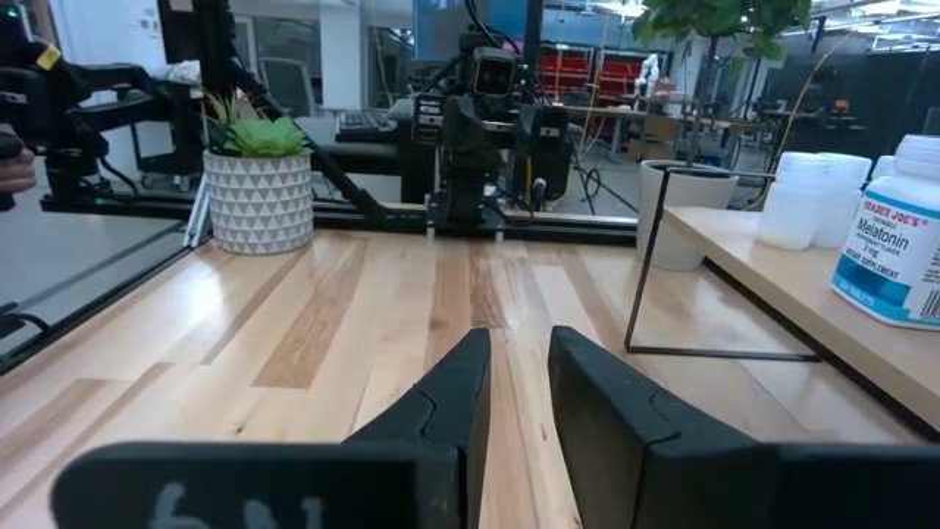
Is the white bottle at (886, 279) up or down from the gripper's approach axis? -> Down.
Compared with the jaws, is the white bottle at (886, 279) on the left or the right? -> Right.
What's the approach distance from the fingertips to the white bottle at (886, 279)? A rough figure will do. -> 12 centimeters.
